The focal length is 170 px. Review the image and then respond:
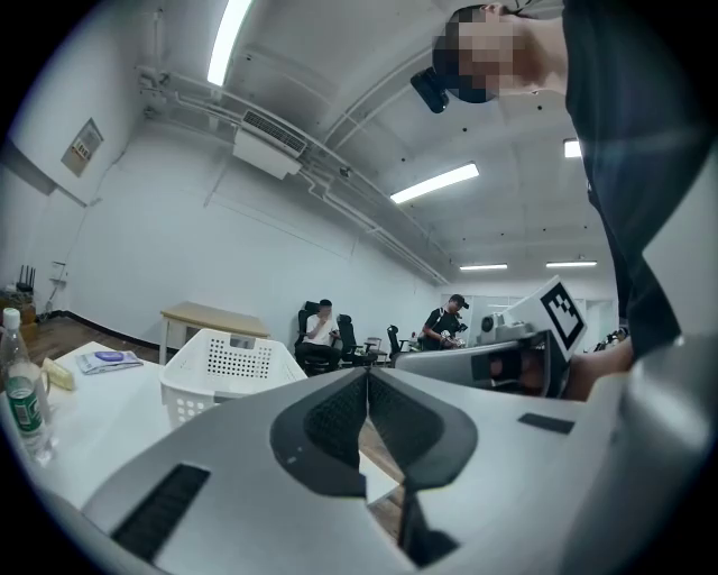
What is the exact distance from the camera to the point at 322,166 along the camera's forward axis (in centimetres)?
228.7

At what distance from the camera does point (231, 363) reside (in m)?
0.422

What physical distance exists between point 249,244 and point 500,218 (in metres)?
4.840

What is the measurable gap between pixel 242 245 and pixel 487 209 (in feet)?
14.824

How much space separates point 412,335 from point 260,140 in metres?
5.442

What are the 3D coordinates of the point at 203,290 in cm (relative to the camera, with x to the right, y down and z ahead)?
(-210.1, 5.4, 176.7)

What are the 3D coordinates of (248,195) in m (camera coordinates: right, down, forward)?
(-1.701, -1.355, 2.088)

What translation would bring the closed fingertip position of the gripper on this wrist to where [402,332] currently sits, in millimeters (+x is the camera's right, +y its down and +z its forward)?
(1099, 1239, 4412)

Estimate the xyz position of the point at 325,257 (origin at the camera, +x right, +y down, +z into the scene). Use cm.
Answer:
(-65.4, -51.6, 300.2)

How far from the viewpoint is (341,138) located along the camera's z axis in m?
2.074

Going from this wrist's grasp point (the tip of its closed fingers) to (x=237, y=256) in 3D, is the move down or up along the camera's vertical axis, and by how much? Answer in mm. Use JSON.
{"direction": "up", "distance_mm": 471}

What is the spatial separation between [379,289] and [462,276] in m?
3.250

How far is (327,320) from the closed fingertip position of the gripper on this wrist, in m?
2.515

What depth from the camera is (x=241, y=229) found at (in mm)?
2076

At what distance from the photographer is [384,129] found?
1.896 meters

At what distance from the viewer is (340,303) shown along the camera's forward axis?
126.28 inches

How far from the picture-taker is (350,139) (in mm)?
2155

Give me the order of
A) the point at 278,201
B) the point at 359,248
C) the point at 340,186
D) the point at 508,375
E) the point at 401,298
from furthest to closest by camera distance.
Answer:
the point at 401,298 > the point at 359,248 > the point at 340,186 > the point at 278,201 > the point at 508,375

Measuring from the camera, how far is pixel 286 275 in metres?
2.545

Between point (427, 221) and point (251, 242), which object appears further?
point (427, 221)

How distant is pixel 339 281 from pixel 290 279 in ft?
3.102

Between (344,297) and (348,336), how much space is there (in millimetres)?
757

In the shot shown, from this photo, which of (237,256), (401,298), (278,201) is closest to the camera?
(237,256)

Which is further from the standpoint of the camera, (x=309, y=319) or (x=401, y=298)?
(x=401, y=298)

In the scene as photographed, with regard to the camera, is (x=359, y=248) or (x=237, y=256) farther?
(x=359, y=248)

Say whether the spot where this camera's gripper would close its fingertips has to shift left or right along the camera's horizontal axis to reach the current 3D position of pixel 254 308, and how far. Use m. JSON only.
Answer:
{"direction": "left", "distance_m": 1.586}

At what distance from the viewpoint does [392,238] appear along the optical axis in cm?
328.0
